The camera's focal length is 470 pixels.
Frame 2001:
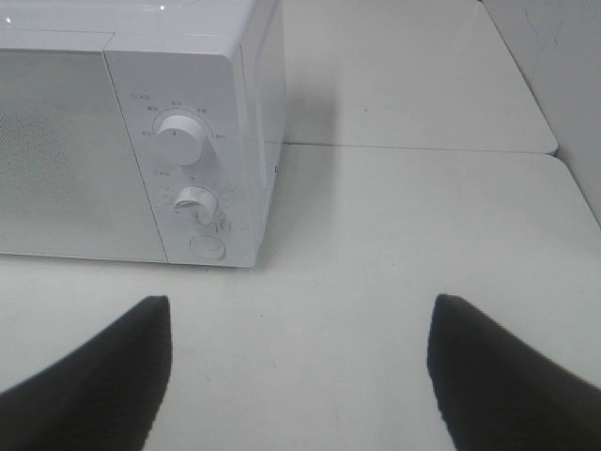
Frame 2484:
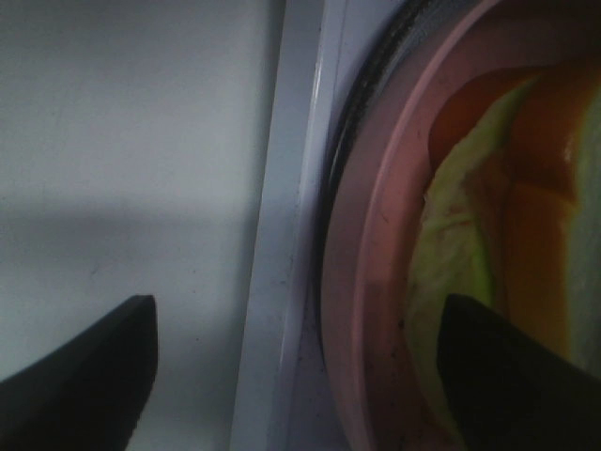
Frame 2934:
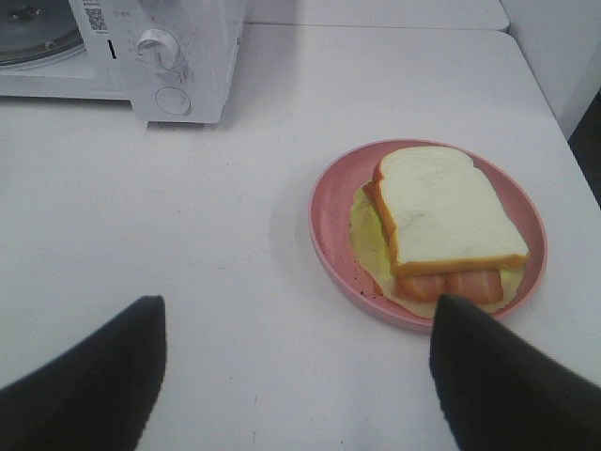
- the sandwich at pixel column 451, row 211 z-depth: 39.1cm
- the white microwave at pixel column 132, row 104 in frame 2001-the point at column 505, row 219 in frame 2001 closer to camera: The white microwave at pixel column 132, row 104 in frame 2001
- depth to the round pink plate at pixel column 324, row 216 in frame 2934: 43.6cm
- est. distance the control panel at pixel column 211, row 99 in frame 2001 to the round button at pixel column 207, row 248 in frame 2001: 17.3cm
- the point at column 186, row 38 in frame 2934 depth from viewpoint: 44.1cm
